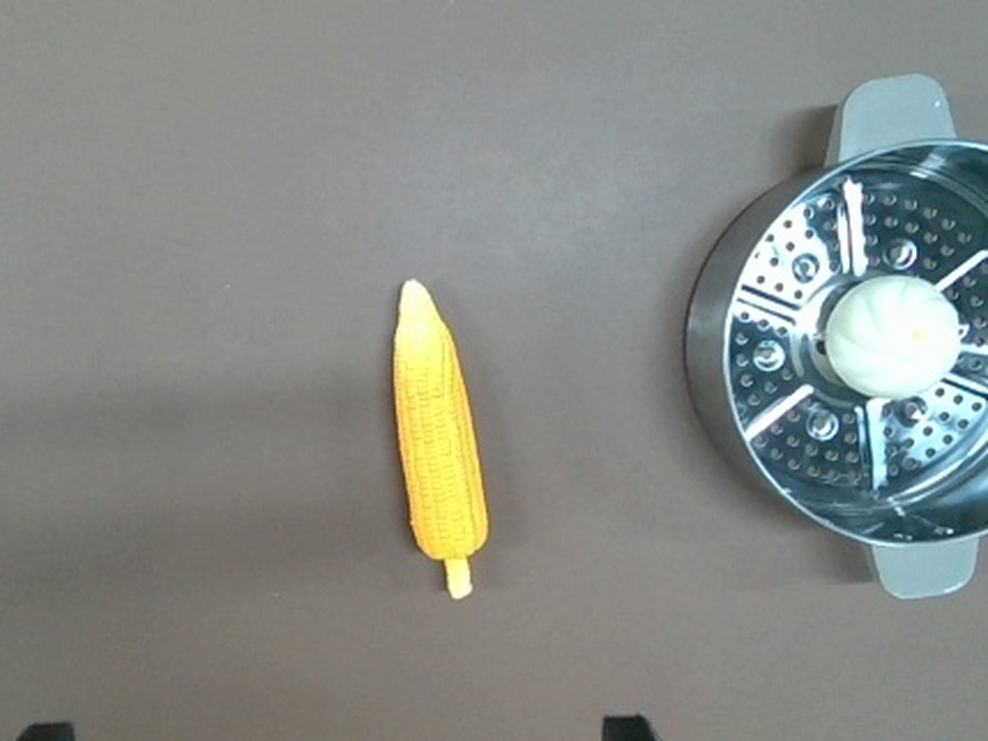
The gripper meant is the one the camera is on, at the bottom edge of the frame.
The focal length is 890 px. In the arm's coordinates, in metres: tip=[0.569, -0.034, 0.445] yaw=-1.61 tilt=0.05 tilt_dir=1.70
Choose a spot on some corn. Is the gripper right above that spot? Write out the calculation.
Corn: at (434, 422)
Going straight down, the gripper lands at: (406, 425)
Error right in the image ~ 0.017 m
Error up in the image ~ 0.003 m
Image right, in the arm's axes = (cos(yaw), sin(yaw)) = (cos(-1.61), sin(-1.61)) = (-0.039, -0.999)
Image up, in the arm's axes = (-sin(yaw), cos(yaw)) = (0.999, -0.039)
Move = error right * image right + error up * image up = 0.017 * (-0.039, -0.999) + 0.003 * (0.999, -0.039) = (0.002, -0.017) m
Target = tip + move = (0.569, -0.034) + (0.002, -0.017) = (0.571, -0.051) m
Distance to move = sqrt(0.002**2 + (-0.017)**2) = 0.017 m
Lined up (within 0.02 m)? 0.017 < 0.02, so yes
